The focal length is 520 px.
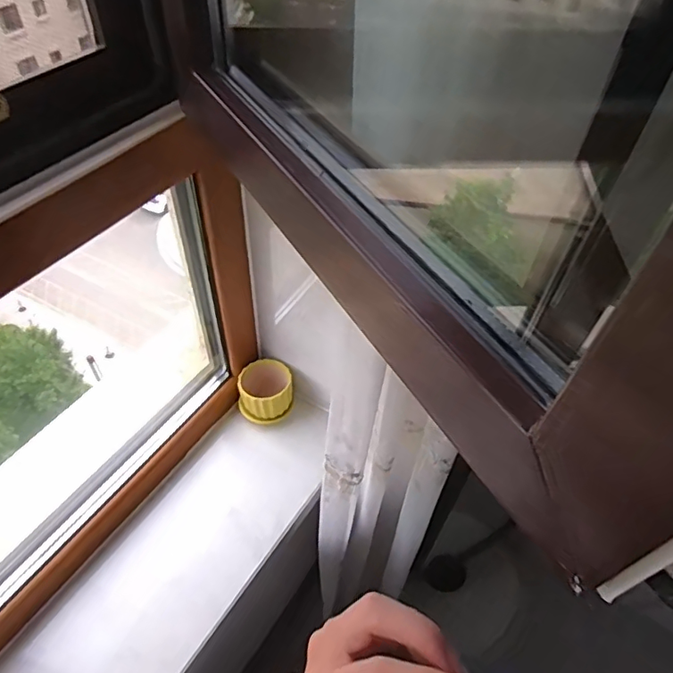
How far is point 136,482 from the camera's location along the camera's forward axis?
73.8cm

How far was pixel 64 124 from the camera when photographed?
46.9 cm

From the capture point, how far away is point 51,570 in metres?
0.650

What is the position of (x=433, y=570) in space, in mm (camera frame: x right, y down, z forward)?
(251, 612, 1341)

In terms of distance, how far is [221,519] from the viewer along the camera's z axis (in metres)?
0.774

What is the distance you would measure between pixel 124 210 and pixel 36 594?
1.672 ft

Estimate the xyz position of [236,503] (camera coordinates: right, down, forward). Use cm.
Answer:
(-15.6, 26.2, 79.2)

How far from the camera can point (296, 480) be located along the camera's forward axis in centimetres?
79.9

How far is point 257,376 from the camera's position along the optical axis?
0.819 meters

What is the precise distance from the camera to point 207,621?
0.653 meters

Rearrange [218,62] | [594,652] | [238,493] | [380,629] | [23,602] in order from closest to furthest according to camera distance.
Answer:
[380,629] → [218,62] → [23,602] → [238,493] → [594,652]

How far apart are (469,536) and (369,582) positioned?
0.396 m

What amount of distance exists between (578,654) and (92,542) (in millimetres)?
1419

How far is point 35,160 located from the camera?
0.448 m

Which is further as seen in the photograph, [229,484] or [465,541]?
[465,541]

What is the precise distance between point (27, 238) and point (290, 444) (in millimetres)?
526

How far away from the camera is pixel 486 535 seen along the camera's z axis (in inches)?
51.41

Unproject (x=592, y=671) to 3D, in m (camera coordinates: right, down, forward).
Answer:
(0.697, 0.918, 1.418)

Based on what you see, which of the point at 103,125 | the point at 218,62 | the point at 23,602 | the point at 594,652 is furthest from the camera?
the point at 594,652

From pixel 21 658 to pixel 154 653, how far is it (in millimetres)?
169

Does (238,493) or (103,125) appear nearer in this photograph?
(103,125)

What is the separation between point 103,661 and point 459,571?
959 millimetres

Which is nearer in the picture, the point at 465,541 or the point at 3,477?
the point at 3,477
